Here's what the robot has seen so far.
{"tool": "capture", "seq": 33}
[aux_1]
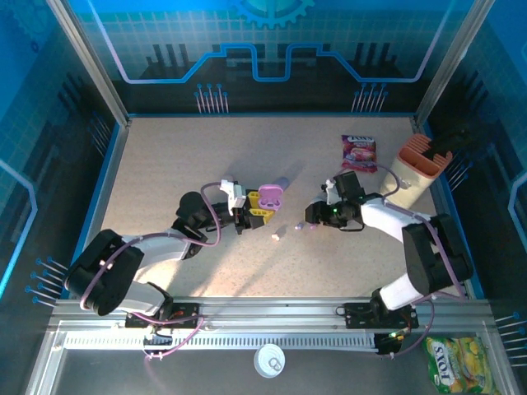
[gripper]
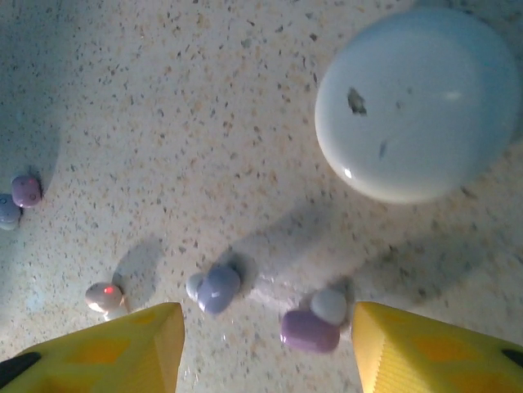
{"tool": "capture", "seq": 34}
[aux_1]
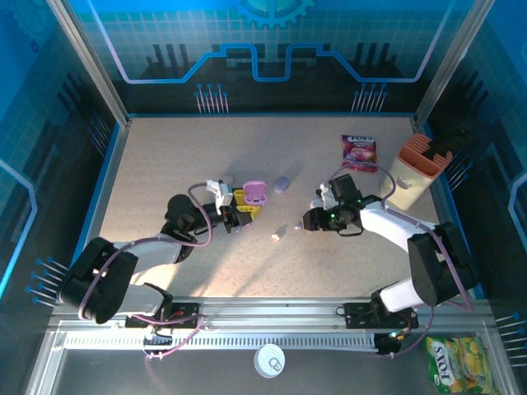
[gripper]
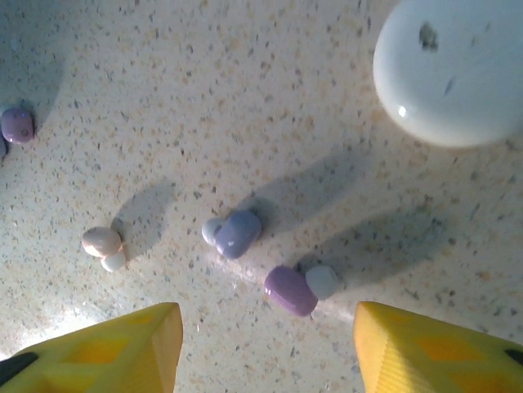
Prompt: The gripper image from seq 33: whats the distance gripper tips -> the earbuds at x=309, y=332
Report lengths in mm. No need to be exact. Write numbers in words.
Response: Twenty-six millimetres

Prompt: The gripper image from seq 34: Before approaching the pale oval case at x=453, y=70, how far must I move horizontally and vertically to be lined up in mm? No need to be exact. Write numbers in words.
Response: Forty-eight millimetres to the right, sixty-six millimetres up

